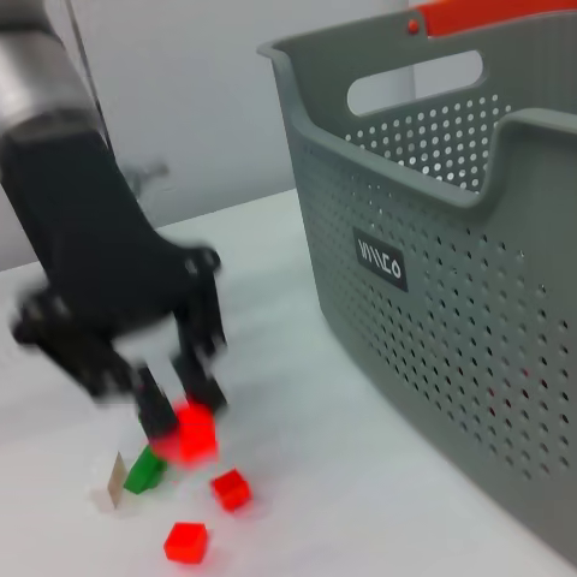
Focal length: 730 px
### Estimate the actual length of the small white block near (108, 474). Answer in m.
0.032 m.

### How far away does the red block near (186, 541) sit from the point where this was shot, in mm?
349 mm.

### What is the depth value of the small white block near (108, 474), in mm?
406 mm.

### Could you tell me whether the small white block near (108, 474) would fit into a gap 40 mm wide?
Yes.

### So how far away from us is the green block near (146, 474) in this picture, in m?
0.405 m.

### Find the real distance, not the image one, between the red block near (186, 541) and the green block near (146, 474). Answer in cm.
6.7 cm.

